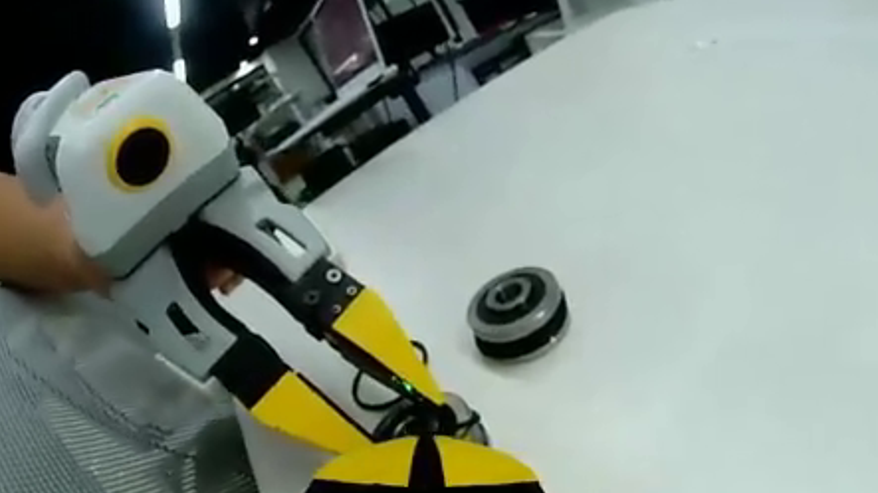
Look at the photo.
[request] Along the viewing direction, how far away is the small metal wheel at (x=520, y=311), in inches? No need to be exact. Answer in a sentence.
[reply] The small metal wheel at (x=520, y=311) is at a depth of 6 in.
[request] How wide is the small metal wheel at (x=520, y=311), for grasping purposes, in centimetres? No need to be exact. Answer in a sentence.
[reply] From the image, the width of the small metal wheel at (x=520, y=311) is estimated at 4 cm.
